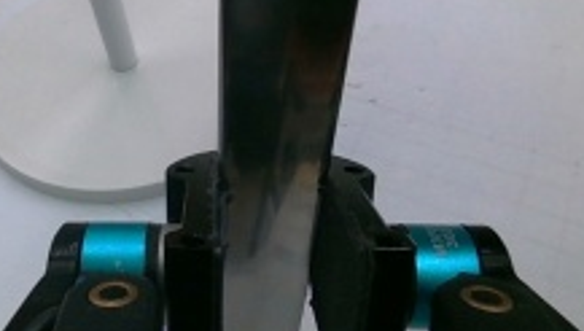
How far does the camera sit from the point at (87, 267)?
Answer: Approximately 8.2 centimetres.
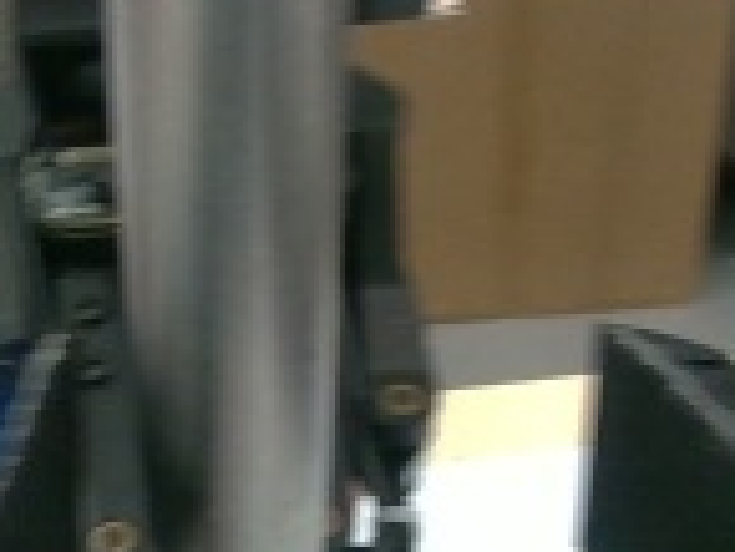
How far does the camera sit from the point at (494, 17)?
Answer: Approximately 185.3 centimetres.
